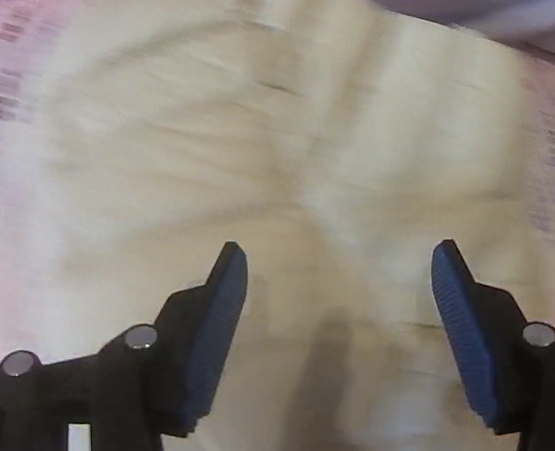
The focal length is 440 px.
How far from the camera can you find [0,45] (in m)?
0.297

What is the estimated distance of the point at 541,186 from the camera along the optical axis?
38.5 cm

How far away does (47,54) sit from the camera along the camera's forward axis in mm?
306

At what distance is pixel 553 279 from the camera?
0.348 meters

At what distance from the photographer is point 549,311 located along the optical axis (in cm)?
33.5

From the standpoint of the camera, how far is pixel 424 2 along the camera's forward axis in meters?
0.355

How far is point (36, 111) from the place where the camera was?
28.0 cm

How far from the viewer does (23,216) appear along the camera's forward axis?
0.260 m
